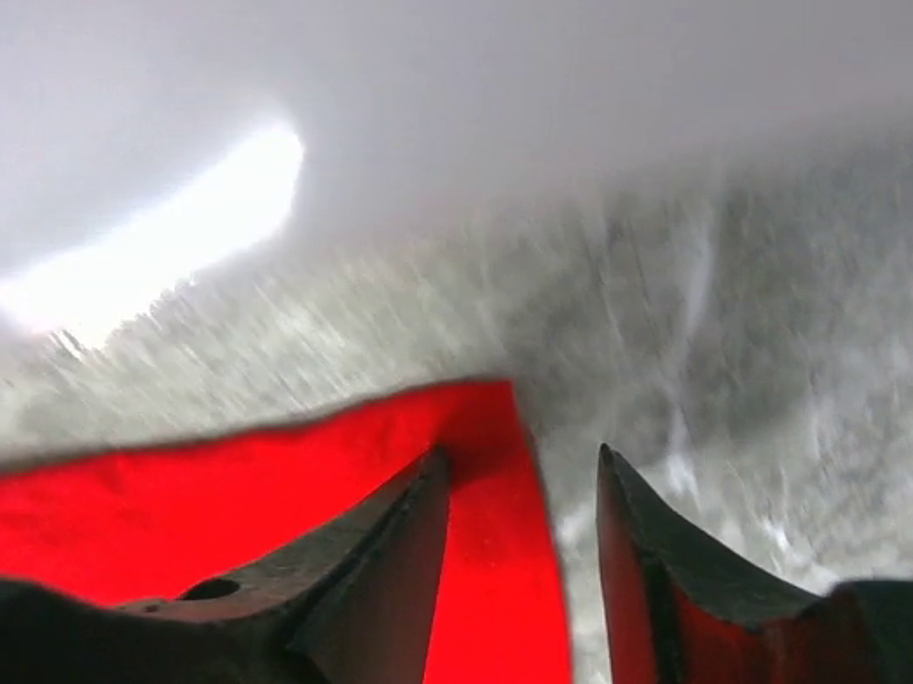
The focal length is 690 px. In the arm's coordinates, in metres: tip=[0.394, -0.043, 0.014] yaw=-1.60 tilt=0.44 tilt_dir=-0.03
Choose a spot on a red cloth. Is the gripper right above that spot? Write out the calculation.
Red cloth: pixel (140, 524)
Spot straight below the gripper: (520, 460)
Offset right in the picture ~ -0.088 m
Offset up in the picture ~ -0.016 m
Picture right, in the arm's axes = (cos(yaw), sin(yaw)) = (cos(-1.60), sin(-1.60)) = (-0.029, -1.000)
Picture up, in the arm's axes = (-sin(yaw), cos(yaw)) = (1.000, -0.029)
Move = offset right * picture right + offset up * picture up = -0.088 * (-0.029, -1.000) + (-0.016) * (1.000, -0.029) = (-0.013, 0.088) m
Goal = tip + move = (0.394, -0.043) + (-0.013, 0.088) = (0.381, 0.045) m
Length of the move = sqrt((-0.013)**2 + 0.088**2) = 0.089 m
Lined up (within 0.02 m)? 0.089 >= 0.02, so no
